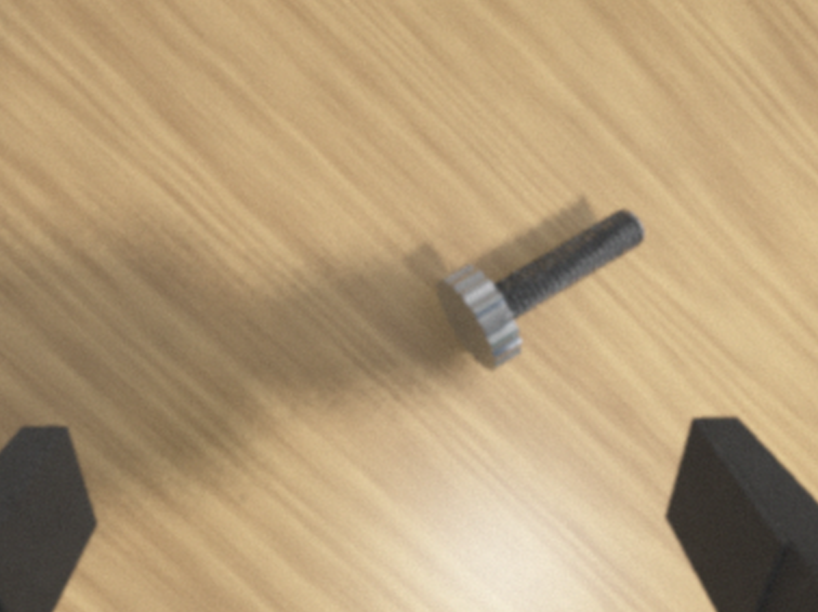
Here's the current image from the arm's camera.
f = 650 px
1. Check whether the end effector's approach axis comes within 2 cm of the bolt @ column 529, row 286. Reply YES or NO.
NO
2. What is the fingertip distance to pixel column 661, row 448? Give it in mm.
~120 mm
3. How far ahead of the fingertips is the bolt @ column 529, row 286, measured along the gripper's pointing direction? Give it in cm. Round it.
~7 cm
